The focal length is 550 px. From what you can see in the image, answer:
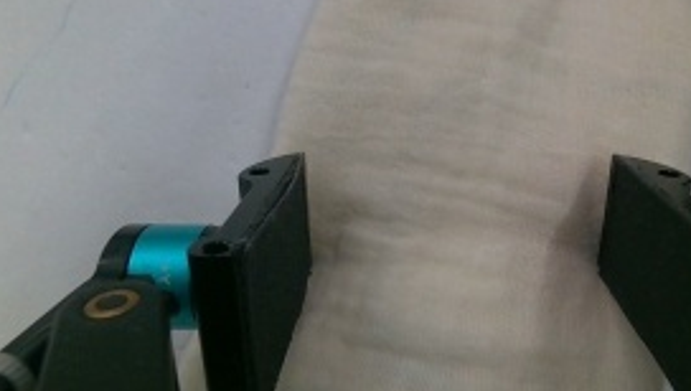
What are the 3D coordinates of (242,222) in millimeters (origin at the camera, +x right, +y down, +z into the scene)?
(-13, 3, 73)

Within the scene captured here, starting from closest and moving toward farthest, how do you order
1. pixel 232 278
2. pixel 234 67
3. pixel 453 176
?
1. pixel 232 278
2. pixel 453 176
3. pixel 234 67

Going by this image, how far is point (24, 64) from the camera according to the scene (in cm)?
12.5

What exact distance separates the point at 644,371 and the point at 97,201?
111mm

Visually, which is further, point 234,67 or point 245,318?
point 234,67

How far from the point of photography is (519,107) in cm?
9.6

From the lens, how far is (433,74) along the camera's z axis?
0.098 metres

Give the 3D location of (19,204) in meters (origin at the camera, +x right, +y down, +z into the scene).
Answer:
(-0.064, 0.002, 0.116)

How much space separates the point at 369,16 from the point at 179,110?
45 millimetres

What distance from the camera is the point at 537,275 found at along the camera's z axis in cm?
9.3

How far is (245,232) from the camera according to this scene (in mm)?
70

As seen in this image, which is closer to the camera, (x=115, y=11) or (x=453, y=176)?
(x=453, y=176)

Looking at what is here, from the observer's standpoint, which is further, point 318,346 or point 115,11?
point 115,11

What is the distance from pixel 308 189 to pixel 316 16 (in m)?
0.047

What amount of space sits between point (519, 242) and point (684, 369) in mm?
31

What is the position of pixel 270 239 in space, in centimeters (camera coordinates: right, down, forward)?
(-1.0, 0.6, 7.4)

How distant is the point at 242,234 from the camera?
0.230 ft

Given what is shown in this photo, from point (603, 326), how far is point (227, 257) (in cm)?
7.4

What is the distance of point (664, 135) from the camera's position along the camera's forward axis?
0.330ft

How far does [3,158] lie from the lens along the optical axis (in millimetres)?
119

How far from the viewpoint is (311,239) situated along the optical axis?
0.327 feet

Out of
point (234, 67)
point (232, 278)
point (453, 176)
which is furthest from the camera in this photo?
point (234, 67)
